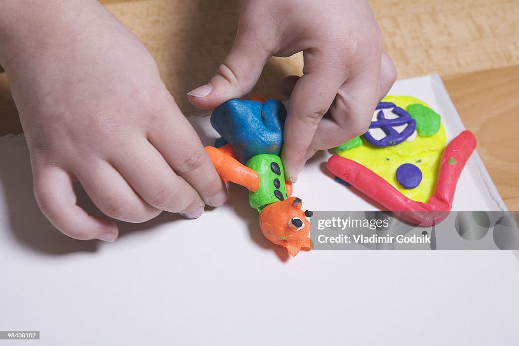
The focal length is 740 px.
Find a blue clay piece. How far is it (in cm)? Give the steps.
Location: (251, 126)
Endpoints: (211, 119), (282, 132)
Span in the image = √((282 − 211)² + (132 − 119)²) = 72 px
True span ≈ 3.4 cm
Distance from the camera = focal length × true span / span in the image = 740 × 3.4 / 72 = 34.9 cm
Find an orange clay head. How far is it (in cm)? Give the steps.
Location: (286, 224)
Endpoints: (270, 203), (308, 247)
Span in the image = √((308 − 270)² + (247 − 203)²) = 58 px
True span ≈ 2.6 cm
Distance from the camera = focal length × true span / span in the image = 740 × 2.6 / 58 = 33.2 cm
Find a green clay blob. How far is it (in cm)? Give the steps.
Location: (267, 180)
Endpoints: (260, 211), (267, 154)
Span in the image = √((267 − 260)² + (211 − 154)²) = 57 px
True span ≈ 2.7 cm
Distance from the camera = focal length × true span / span in the image = 740 × 2.7 / 57 = 35.1 cm
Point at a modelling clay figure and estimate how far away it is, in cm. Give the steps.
Location: (260, 166)
Endpoints: (232, 100), (296, 254)
Span in the image = √((296 − 232)² + (254 − 100)²) = 167 px
True span ≈ 7.7 cm
Distance from the camera = focal length × true span / span in the image = 740 × 7.7 / 167 = 34.1 cm
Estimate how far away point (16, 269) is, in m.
0.339
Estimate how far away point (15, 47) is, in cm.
32.2
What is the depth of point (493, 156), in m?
0.392
